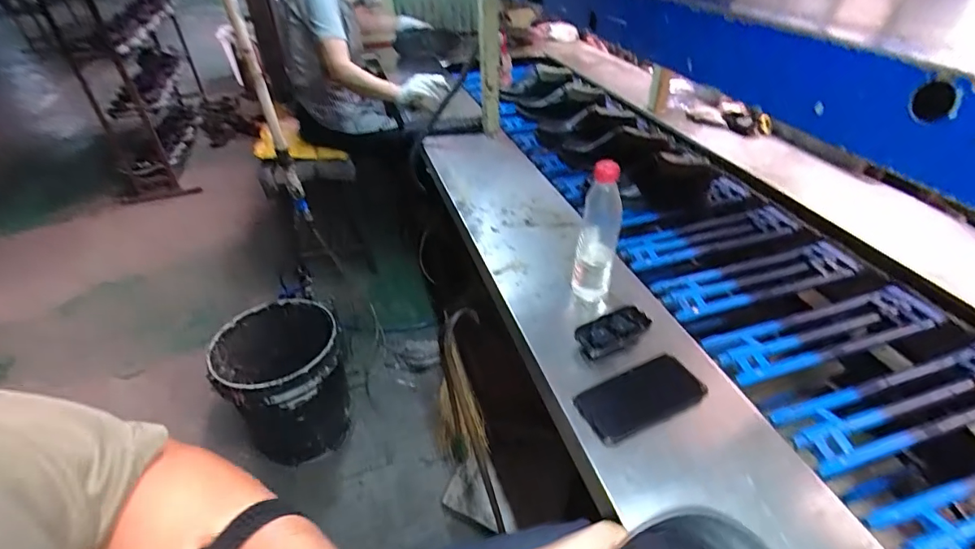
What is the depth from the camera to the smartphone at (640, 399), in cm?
61.4
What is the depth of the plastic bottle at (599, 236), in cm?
72.7
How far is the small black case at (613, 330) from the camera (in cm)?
69.4
